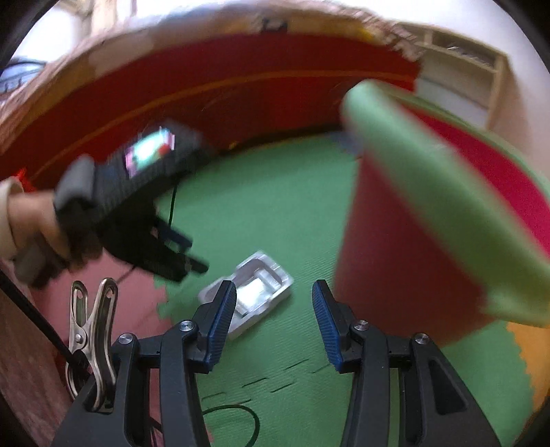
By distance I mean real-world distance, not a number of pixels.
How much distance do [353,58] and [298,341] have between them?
0.799 m

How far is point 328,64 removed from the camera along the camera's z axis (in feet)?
1.618

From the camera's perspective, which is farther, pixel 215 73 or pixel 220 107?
pixel 220 107

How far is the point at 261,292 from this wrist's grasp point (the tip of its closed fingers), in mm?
173

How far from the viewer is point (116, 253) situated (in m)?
0.113

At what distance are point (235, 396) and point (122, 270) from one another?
1.007ft

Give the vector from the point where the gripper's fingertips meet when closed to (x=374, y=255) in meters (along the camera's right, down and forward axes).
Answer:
(0.073, -0.018, 0.017)

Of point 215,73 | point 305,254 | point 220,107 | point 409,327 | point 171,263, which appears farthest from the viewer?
point 220,107

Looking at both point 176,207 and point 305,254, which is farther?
point 176,207

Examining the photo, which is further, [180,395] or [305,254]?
[305,254]

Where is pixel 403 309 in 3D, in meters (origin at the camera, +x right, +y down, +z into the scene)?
(0.094, 0.058, 0.128)

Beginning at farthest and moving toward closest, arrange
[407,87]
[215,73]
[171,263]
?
[407,87] > [215,73] > [171,263]

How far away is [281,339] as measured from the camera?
25.8cm

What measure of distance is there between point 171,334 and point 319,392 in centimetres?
23.0

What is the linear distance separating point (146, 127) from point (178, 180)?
0.444 meters

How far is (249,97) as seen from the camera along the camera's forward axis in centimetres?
49.0

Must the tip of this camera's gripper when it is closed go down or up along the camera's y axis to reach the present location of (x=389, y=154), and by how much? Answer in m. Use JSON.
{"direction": "up", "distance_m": 0.070}

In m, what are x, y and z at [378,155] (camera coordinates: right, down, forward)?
(0.048, -0.035, 0.086)

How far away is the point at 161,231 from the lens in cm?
21.8

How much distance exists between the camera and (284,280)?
0.284m

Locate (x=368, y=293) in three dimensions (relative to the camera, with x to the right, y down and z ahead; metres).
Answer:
(0.082, 0.055, 0.168)

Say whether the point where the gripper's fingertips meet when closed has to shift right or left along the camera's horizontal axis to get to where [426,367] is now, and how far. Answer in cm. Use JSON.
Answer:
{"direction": "right", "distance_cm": 5.5}

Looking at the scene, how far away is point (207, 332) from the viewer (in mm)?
78

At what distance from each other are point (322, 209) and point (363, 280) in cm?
26.5

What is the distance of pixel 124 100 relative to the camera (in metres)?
0.338

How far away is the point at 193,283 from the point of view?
31.6 cm

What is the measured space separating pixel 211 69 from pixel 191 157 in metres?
0.450
